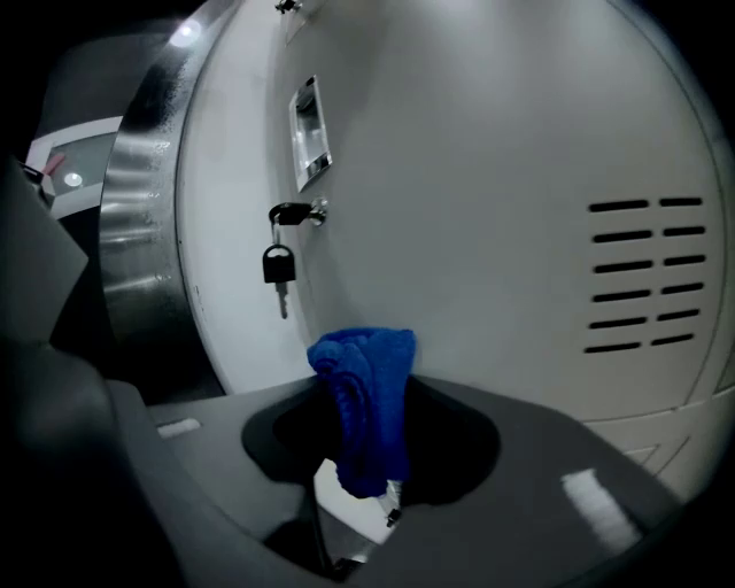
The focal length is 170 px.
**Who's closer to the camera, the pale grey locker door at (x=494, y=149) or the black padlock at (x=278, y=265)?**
The pale grey locker door

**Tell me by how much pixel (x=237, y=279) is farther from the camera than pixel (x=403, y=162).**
8.6 centimetres

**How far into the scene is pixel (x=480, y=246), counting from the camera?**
6.2 centimetres

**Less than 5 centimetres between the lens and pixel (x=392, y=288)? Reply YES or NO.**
NO

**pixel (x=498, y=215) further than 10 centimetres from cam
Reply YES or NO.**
NO

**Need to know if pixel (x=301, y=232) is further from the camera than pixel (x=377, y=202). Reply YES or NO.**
YES

